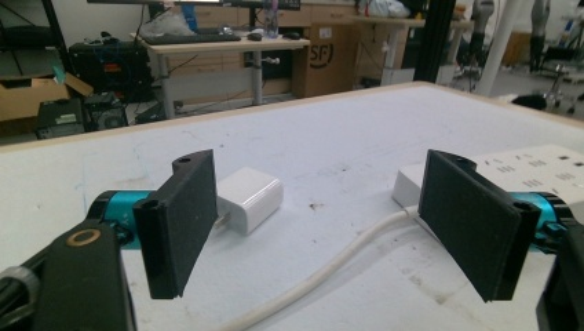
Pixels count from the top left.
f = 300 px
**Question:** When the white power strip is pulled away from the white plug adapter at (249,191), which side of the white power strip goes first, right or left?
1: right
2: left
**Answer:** 1

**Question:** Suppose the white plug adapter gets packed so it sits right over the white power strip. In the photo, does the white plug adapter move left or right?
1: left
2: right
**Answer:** 2

